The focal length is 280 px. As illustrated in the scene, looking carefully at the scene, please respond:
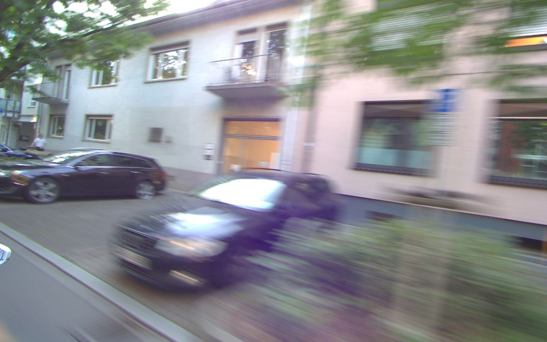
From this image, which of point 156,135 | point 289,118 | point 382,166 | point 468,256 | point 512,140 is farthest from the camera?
point 156,135

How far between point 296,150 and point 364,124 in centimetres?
229

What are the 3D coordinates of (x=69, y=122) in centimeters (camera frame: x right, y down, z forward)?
(-1306, -341, 1791)

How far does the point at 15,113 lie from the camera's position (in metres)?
22.4

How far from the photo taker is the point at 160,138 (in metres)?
14.1

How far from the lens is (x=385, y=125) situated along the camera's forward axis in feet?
28.1

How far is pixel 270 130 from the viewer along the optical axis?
14.6 m

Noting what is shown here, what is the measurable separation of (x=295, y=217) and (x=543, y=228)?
5850 millimetres

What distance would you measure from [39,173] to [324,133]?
25.2ft

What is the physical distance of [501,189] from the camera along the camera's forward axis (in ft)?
21.5

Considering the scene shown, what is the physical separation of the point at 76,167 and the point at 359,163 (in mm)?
7956

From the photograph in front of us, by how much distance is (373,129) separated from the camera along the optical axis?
344 inches

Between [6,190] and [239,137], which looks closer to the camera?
[6,190]

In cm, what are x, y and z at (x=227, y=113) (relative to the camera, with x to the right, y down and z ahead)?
(-186, -247, 1109)

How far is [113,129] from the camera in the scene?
1527 cm

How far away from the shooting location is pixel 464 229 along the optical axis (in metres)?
2.14

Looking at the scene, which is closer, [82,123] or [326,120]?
[326,120]

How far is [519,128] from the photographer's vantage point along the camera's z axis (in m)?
8.82

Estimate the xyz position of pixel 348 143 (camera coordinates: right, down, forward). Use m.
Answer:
(2.22, -1.03, 8.44)

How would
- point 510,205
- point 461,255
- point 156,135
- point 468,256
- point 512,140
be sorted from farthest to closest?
point 156,135 > point 512,140 > point 510,205 > point 461,255 > point 468,256

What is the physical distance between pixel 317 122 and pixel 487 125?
4397 mm

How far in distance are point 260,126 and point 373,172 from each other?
23.6ft

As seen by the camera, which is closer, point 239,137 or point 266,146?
point 239,137
